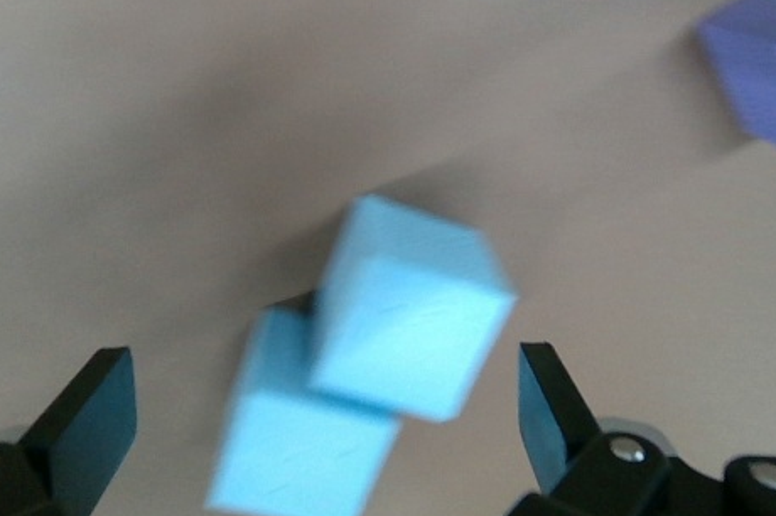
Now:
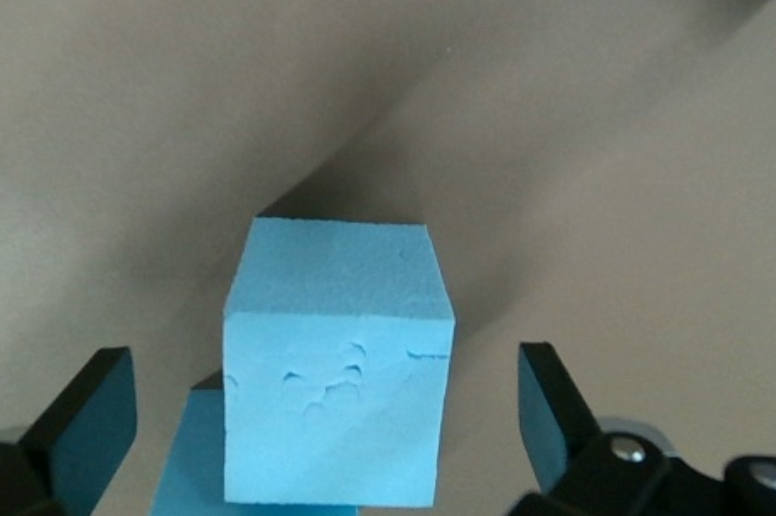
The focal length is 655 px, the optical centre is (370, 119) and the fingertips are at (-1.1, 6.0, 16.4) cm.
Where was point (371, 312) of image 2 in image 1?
[451, 280]
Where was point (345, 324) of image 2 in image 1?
[432, 283]
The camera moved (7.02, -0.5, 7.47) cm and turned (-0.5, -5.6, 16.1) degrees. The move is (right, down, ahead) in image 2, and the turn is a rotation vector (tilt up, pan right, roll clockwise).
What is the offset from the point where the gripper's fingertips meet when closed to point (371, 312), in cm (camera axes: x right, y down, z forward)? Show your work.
In image 1: (451, 280)
Lens distortion: small
Corrected for the turn = (451, 280) rotated by (0.5, 5.6, -16.1) degrees = (558, 239)
Disparity in x = 558 - 371 = 187 px
Pixels from centre = 558 - 370 = 188 px
Depth = (focal length * move right - pixels from centre * move ahead) / disparity = (655 * 7.02 - 188 * 7.47) / 187 = (4598.1 - 1404.36) / 187 = 3193.74 / 187 = 17.1 cm
Right of the camera = (x - centre x) * depth / focal length = (371 - 370) * 17.1 / 655 = 0.0 cm
Down from the camera = (y - centre y) * depth / focal length = (312 - 119) * 17.1 / 655 = 5.0 cm
From the fingertips = (right, down, depth) - fingertips = (0.0, 5.0, 17.1) - (-1.1, 6.0, 16.4) = (1.1, -1.0, 0.7) cm
Between the fingers? maybe
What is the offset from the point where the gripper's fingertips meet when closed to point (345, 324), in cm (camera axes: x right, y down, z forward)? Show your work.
In image 1: (432, 283)
Lens distortion: small
Corrected for the turn = (432, 283) rotated by (0.5, 5.6, -16.1) degrees = (540, 247)
Disparity in x = 540 - 345 = 195 px
Pixels from centre = 540 - 370 = 170 px
Depth = (focal length * move right - pixels from centre * move ahead) / disparity = (655 * 7.02 - 170 * 7.47) / 195 = (4598.1 - 1269.9) / 195 = 3328.2 / 195 = 17.1 cm
Right of the camera = (x - centre x) * depth / focal length = (345 - 370) * 17.1 / 655 = -0.7 cm
Down from the camera = (y - centre y) * depth / focal length = (324 - 119) * 17.1 / 655 = 5.4 cm
From the fingertips = (right, down, depth) - fingertips = (-0.7, 5.4, 17.1) - (-1.1, 6.0, 16.4) = (0.4, -0.6, 0.7) cm
Between the fingers? maybe
